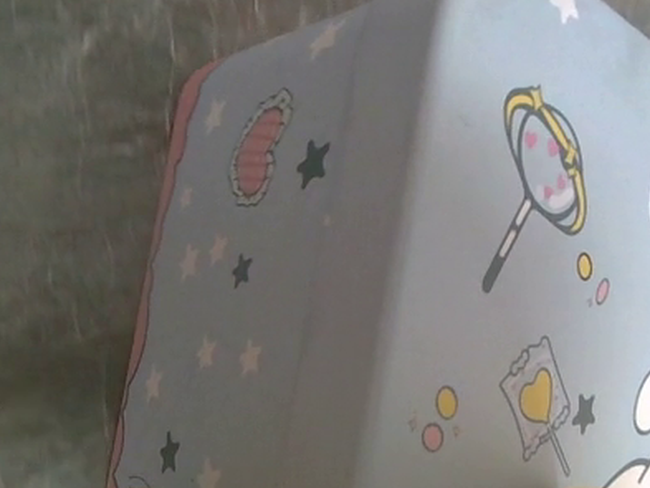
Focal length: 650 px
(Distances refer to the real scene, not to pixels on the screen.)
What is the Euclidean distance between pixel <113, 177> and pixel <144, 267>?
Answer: 1.8 centimetres
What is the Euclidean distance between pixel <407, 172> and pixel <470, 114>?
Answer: 1.1 centimetres
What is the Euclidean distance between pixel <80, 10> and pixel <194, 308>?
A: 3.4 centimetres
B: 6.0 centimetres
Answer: B
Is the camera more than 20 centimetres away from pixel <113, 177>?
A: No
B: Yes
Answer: A
